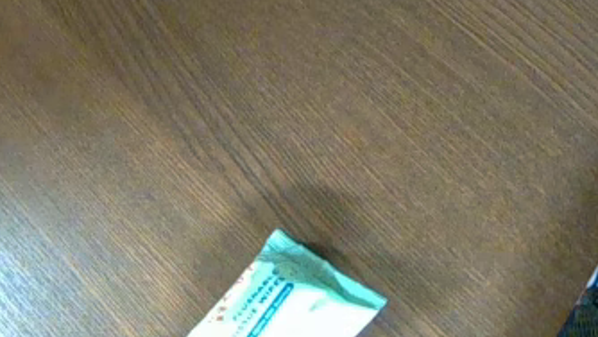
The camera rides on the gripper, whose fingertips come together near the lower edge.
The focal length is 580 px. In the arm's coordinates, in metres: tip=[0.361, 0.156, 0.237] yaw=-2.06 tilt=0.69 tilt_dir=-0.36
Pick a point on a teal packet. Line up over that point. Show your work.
Teal packet: at (292, 311)
Where the gripper would land: (329, 275)
Error right in the image ≈ -0.018 m
Error up in the image ≈ -0.017 m
Image right, in the arm's axes = (cos(yaw), sin(yaw)) = (cos(-2.06), sin(-2.06)) = (-0.470, -0.883)
Image up, in the arm's axes = (-sin(yaw), cos(yaw)) = (0.883, -0.470)
Move = error right × image right + error up × image up = -0.018 × (-0.470, -0.883) + (-0.017) × (0.883, -0.470) = (-0.007, 0.024) m
Target = tip + move = (0.361, 0.156) + (-0.007, 0.024) = (0.354, 0.180) m
Distance to move = √((-0.007)² + 0.024²) = 0.025 m
Already lined up (within 0.02 m)? 0.025 ≥ 0.02, so no
